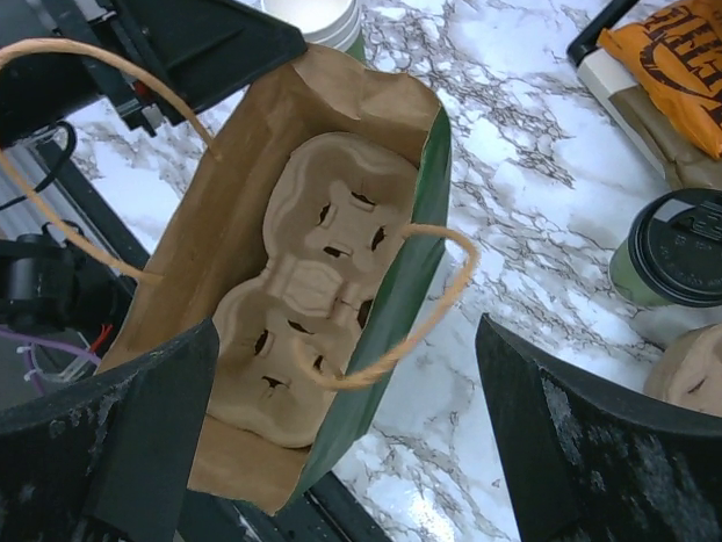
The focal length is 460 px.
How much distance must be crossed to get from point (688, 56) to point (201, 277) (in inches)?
17.69

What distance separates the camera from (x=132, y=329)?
0.801 ft

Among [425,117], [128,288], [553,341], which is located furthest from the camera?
[128,288]

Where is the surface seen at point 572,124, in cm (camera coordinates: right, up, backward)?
(22.6, 15.6, -48.0)

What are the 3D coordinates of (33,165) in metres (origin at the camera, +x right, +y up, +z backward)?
(-0.440, 0.142, -0.607)

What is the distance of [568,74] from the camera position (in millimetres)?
493

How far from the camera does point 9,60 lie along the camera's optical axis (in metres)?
0.18

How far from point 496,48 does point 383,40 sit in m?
0.13

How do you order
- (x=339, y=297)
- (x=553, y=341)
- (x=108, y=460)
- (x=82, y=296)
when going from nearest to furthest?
(x=108, y=460) → (x=339, y=297) → (x=553, y=341) → (x=82, y=296)

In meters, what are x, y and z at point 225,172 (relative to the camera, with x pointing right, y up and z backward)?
(-0.078, 0.057, -0.263)

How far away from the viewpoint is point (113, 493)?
0.09 metres

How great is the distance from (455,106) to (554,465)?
482mm

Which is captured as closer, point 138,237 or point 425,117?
point 425,117

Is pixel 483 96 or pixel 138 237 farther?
pixel 138 237

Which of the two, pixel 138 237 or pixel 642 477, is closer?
pixel 642 477

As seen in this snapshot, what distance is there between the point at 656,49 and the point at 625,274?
0.21 metres

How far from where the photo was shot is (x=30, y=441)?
66 millimetres

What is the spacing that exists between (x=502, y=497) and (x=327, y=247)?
11.37 inches

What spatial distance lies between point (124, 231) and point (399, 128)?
0.43 meters

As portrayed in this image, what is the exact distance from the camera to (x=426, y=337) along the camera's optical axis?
46.3 centimetres

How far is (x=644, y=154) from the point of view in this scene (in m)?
0.45

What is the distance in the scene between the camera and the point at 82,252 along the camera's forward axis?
521 mm

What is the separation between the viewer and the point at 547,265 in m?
0.46
